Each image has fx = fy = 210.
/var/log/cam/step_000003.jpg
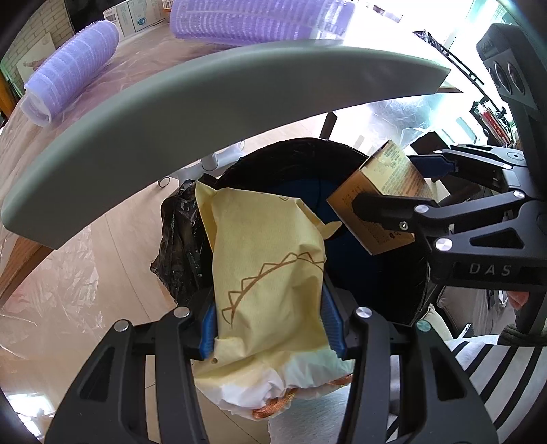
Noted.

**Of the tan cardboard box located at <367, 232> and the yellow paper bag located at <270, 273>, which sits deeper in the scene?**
Seen from the camera, of the tan cardboard box located at <367, 232> and the yellow paper bag located at <270, 273> the further one is the tan cardboard box.

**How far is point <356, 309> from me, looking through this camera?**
The distance between the lens and point <356, 309> is 7.5 cm.

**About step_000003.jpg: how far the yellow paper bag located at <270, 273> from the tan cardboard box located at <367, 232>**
The yellow paper bag located at <270, 273> and the tan cardboard box located at <367, 232> are 8.0 cm apart.

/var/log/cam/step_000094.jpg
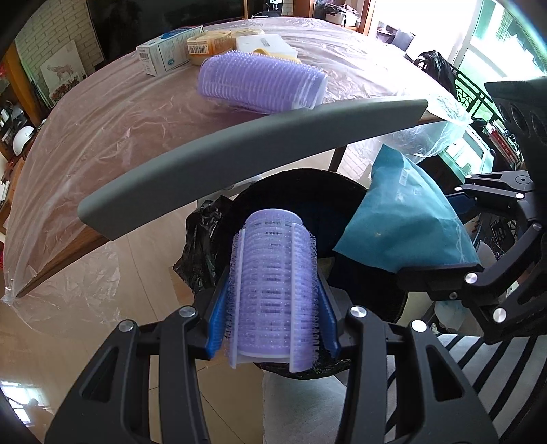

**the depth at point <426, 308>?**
The depth of point <426, 308> is 75.9 cm.

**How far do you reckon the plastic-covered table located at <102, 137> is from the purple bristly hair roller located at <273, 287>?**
The 3D distance between the plastic-covered table located at <102, 137> and the purple bristly hair roller located at <273, 287> comes to 18.7 cm.

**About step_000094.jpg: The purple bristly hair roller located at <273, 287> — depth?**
The distance between the camera and the purple bristly hair roller located at <273, 287> comes out to 8.5 cm.

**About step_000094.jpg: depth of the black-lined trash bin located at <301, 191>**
The depth of the black-lined trash bin located at <301, 191> is 27.0 cm.

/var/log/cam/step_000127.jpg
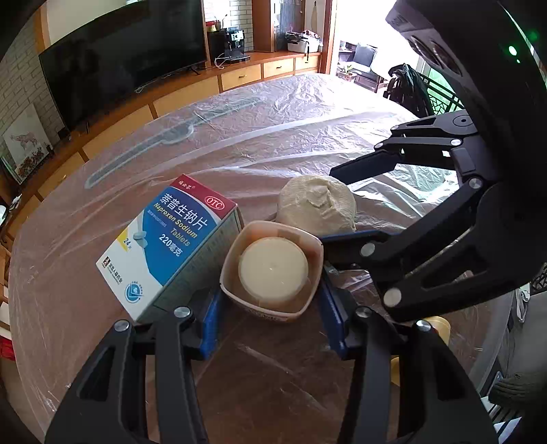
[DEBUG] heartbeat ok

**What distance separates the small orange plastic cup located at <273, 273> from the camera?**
The small orange plastic cup located at <273, 273> has a depth from the camera of 9.5 cm.

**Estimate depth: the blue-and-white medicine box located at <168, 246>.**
In camera coordinates, the blue-and-white medicine box located at <168, 246> has a depth of 9.1 cm.

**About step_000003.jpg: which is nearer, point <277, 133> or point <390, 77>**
In the comparison between point <277, 133> and point <390, 77>, the closer to the camera is point <390, 77>.

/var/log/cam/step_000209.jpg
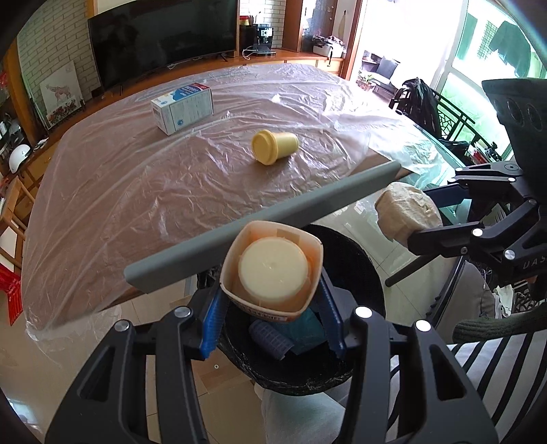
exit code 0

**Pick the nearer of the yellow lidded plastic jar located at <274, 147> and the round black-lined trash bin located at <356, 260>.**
Out of the yellow lidded plastic jar located at <274, 147> and the round black-lined trash bin located at <356, 260>, closest to the camera is the yellow lidded plastic jar.

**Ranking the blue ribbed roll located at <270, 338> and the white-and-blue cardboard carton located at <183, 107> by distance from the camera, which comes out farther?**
Between the blue ribbed roll located at <270, 338> and the white-and-blue cardboard carton located at <183, 107>, the greater distance from the camera belongs to the blue ribbed roll.

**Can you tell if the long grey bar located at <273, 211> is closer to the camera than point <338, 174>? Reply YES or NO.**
YES

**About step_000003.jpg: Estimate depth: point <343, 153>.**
From where the picture was taken, point <343, 153> is about 20.8 cm away.

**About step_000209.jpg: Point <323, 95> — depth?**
The estimated depth of point <323, 95> from the camera is 33.8 cm.

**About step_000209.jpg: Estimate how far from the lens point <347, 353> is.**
Point <347, 353> has a depth from the camera of 6.1 cm.

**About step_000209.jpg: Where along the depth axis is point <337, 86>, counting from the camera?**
The distance between the camera and point <337, 86> comes out to 37.8 cm.

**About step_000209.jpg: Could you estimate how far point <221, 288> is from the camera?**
Point <221, 288> appears at a camera distance of 8.9 cm.

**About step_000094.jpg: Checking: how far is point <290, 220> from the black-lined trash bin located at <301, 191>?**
Between point <290, 220> and the black-lined trash bin located at <301, 191>, the distance is 17.5 cm.

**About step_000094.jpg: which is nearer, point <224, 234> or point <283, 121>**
Between point <224, 234> and point <283, 121>, the one closer to the camera is point <283, 121>.

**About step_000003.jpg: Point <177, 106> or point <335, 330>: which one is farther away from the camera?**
Checking point <177, 106> against point <335, 330>, the farther from the camera turns out to be point <335, 330>.

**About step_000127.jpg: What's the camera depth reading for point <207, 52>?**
Looking through the camera, point <207, 52> is about 122.0 cm away.

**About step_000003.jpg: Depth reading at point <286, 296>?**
The z-distance from the camera to point <286, 296> is 8.7 cm.

